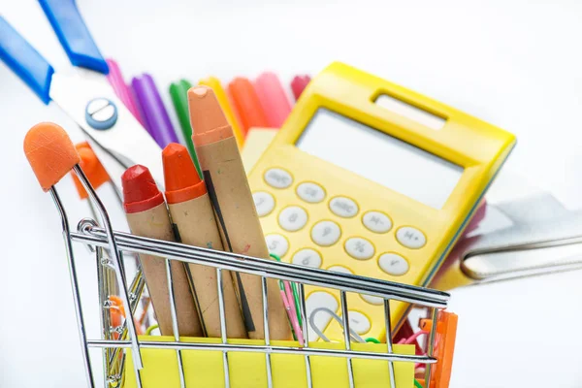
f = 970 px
<question>Does the stationery item at (372, 189) surpass 4 centimetres in width? True or false?</question>
<answer>true</answer>
<question>From this photo, how wide is the purple marker at (153, 111)?</question>
<answer>~0.8 centimetres</answer>
<question>Find the distance between the green plastic object at (184, 116) and the camera.</question>
<answer>~35.2 centimetres</answer>
<question>Estimate the distance from the camera to the pink pen at (122, 88).</question>
<answer>~35.1 centimetres</answer>
<question>How much distance separates the camera from the stationery item at (372, 189)?</question>
<answer>~30.6 centimetres</answer>
